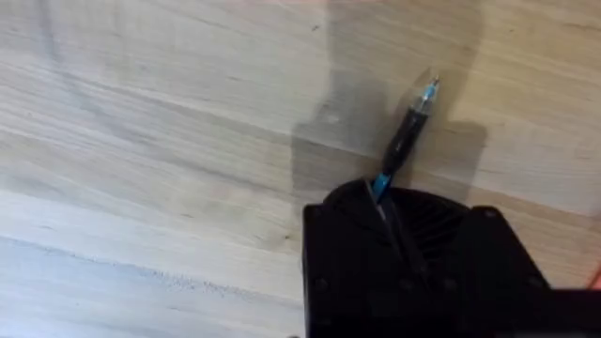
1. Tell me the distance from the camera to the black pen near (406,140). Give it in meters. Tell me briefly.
Estimated at 0.18 m.
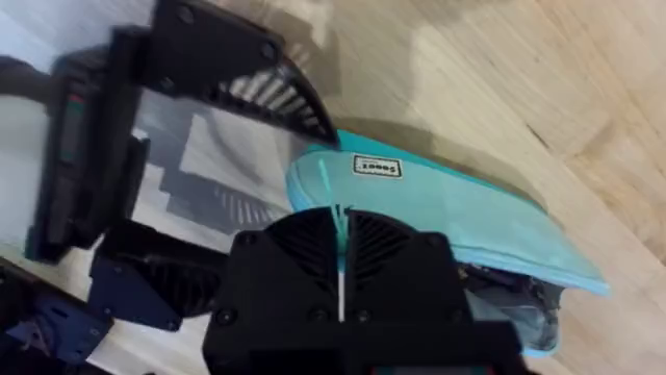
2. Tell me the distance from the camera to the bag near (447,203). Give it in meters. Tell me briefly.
Estimated at 0.24 m.
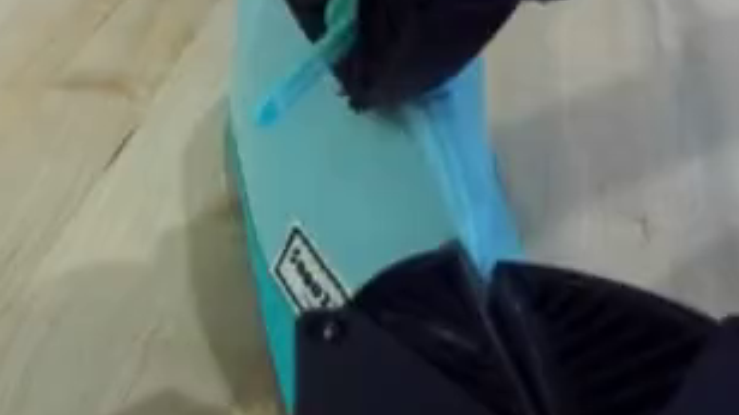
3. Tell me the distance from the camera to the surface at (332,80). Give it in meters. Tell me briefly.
Estimated at 0.23 m.
